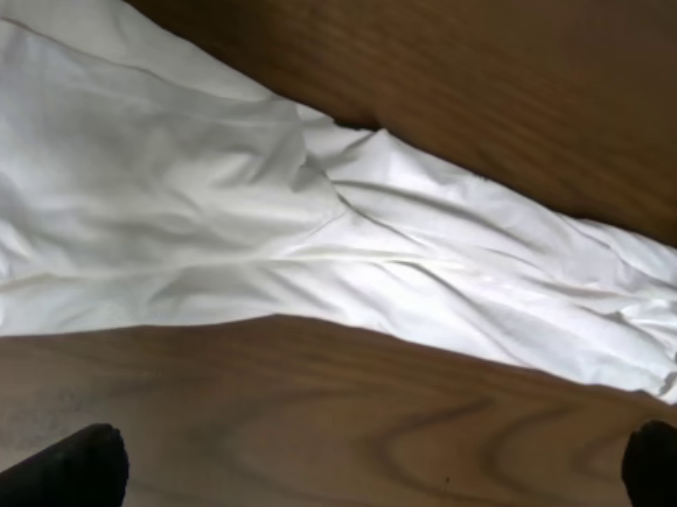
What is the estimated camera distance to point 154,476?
0.316m

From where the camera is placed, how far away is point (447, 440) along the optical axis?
0.388 m

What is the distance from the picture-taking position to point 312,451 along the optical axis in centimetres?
35.1

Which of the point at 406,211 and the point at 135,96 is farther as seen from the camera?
the point at 406,211

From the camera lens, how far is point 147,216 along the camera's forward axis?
0.309m

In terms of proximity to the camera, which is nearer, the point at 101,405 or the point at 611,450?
the point at 101,405

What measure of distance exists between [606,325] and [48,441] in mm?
394

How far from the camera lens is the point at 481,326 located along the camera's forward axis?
0.384 metres

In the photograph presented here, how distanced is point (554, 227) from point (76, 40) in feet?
1.110

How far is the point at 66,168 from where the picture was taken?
284mm

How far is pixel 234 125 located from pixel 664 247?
38.2 centimetres

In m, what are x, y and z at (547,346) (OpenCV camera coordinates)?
(0.163, 0.073, 0.405)

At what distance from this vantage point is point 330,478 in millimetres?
354

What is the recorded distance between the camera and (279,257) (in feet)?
1.092

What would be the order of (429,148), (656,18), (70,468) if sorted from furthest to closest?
(656,18), (429,148), (70,468)

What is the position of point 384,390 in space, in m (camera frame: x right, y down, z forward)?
(0.033, 0.096, 0.373)

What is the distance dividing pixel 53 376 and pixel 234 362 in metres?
0.098

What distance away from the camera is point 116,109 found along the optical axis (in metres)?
0.303

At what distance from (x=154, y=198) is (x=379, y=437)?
21.5cm

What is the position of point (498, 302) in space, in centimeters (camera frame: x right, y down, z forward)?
(11.9, 3.6, 39.0)

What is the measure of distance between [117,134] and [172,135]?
0.092 ft

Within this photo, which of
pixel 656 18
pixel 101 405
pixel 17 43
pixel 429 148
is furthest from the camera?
pixel 656 18

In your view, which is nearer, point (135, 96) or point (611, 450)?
point (135, 96)
